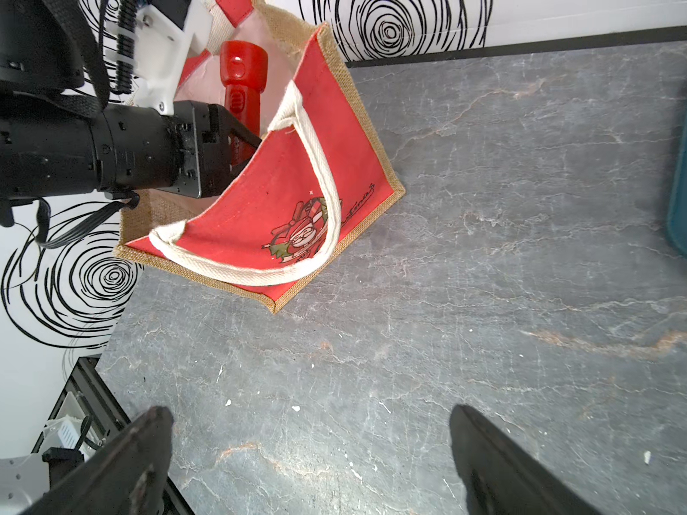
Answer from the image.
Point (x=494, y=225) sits 13.8 in from the camera.
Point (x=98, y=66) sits 6.0 in from the camera.
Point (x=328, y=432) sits 13.6 in from the camera.
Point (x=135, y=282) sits 25.7 in from the camera.
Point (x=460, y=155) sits 15.5 in from the camera.
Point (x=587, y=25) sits 15.5 in from the camera.
